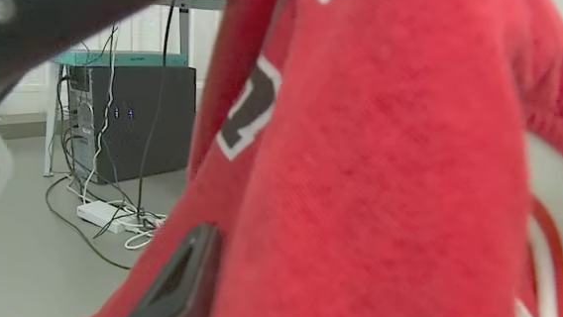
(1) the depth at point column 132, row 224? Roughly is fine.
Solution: Maybe 1.6 metres.
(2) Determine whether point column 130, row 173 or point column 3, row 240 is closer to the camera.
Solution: Should be point column 3, row 240.
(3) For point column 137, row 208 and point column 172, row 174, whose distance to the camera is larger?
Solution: It's point column 172, row 174.
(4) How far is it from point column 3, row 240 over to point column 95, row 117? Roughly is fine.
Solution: ~0.6 metres
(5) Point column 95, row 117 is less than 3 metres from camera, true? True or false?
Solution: True
